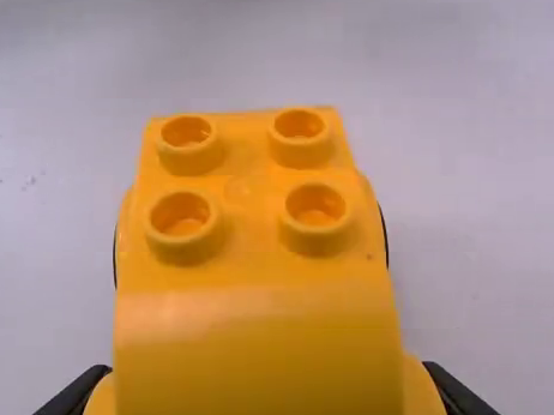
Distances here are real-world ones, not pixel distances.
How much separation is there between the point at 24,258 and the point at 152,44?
136 mm

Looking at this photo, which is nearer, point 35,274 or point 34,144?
point 35,274

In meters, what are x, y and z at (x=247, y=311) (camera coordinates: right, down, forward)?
(-0.004, 0.014, 0.064)

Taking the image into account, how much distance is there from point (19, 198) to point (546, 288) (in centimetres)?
17.4

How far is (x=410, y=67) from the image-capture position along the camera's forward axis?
203 millimetres

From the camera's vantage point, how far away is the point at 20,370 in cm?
12.3

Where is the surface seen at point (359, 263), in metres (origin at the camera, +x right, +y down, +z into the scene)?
(0.012, 0.008, 0.069)

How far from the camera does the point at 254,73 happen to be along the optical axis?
0.696 ft

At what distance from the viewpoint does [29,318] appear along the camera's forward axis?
0.134 meters

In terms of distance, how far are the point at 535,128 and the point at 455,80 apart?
0.039m

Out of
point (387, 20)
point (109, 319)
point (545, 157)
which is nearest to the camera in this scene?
point (109, 319)

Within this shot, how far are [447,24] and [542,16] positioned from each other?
0.043 meters

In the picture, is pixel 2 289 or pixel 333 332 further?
pixel 2 289

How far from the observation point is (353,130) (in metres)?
0.178

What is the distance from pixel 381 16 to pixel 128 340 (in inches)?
8.68

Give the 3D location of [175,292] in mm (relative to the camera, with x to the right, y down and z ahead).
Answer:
(-14, 12, 66)

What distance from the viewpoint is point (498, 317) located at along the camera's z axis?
121 millimetres

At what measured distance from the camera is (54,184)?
17.4 cm

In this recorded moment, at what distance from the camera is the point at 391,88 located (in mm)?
194

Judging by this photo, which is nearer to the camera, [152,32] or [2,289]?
[2,289]

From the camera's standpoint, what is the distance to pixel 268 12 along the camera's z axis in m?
0.254

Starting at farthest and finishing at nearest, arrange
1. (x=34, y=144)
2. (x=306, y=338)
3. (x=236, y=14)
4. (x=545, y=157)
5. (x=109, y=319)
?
(x=236, y=14) → (x=34, y=144) → (x=545, y=157) → (x=109, y=319) → (x=306, y=338)
